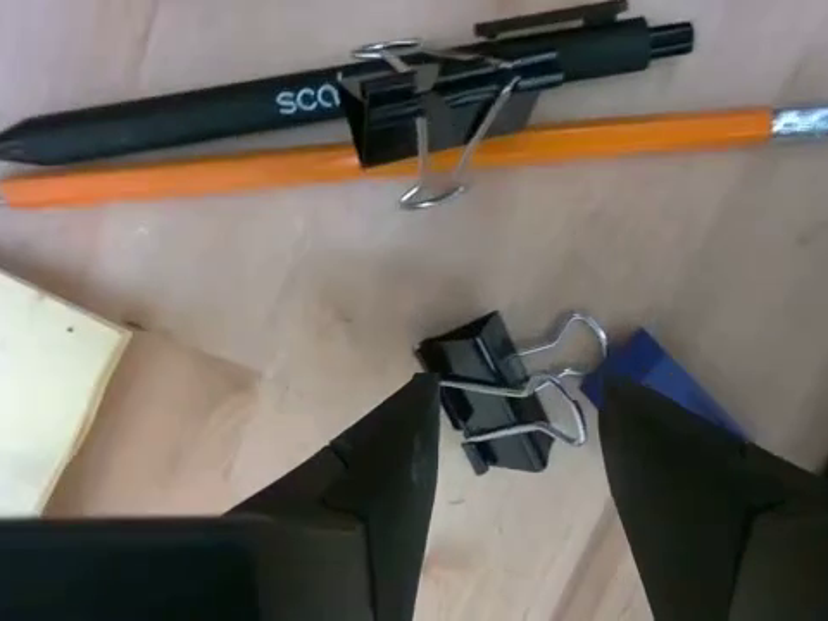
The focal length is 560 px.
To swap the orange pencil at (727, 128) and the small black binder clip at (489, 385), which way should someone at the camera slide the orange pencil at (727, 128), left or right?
Left
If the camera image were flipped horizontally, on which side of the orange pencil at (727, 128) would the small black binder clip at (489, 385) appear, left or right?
Right
